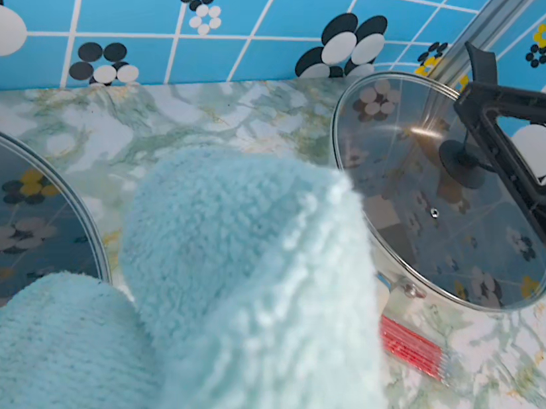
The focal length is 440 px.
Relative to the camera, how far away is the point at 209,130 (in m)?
0.544

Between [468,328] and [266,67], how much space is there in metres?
0.409

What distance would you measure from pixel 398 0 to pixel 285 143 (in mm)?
243

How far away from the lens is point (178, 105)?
0.544 m

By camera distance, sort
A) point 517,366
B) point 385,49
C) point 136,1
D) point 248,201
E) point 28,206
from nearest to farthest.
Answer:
point 248,201 < point 28,206 < point 136,1 < point 517,366 < point 385,49

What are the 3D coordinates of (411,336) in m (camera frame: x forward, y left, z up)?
(0.509, -0.155, -0.138)

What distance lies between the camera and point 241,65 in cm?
58.6

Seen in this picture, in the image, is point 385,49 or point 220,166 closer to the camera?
point 220,166

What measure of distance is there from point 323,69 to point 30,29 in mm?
398

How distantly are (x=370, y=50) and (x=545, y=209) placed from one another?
527 mm

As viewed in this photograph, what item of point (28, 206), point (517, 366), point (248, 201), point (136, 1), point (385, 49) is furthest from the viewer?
point (385, 49)

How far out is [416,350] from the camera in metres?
0.503

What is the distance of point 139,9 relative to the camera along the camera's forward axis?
17.77 inches

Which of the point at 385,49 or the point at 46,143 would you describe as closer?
the point at 46,143

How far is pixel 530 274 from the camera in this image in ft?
1.673

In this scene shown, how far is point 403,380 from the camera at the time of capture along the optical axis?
0.482m

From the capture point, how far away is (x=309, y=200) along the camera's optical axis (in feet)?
0.206

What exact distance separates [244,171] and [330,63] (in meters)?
0.631

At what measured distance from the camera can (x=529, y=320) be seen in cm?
60.6

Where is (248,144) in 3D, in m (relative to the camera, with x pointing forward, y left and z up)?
(0.559, 0.030, 0.072)

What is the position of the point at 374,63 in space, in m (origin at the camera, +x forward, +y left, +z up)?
(0.709, -0.160, 0.212)

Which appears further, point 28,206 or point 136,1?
point 136,1

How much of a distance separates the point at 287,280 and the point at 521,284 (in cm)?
52.7
